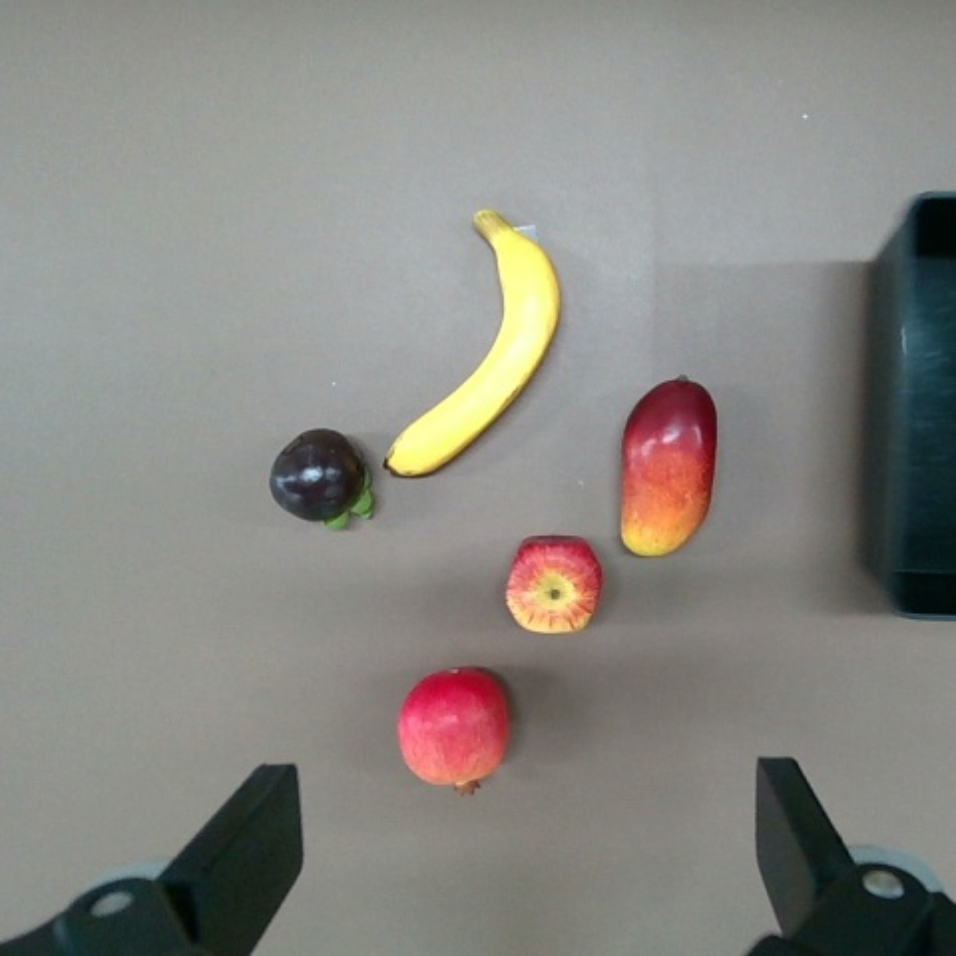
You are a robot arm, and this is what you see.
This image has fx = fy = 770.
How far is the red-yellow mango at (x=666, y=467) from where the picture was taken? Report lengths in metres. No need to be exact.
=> 0.50 metres.
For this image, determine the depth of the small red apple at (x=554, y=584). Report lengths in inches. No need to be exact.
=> 20 inches.
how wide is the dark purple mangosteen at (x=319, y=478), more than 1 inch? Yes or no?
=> Yes.
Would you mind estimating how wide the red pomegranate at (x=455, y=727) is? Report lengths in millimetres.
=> 76 millimetres.
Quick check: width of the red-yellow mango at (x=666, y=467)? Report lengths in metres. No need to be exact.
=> 0.06 metres.
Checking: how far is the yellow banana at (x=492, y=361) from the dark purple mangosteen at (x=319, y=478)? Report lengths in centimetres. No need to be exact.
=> 14 centimetres.
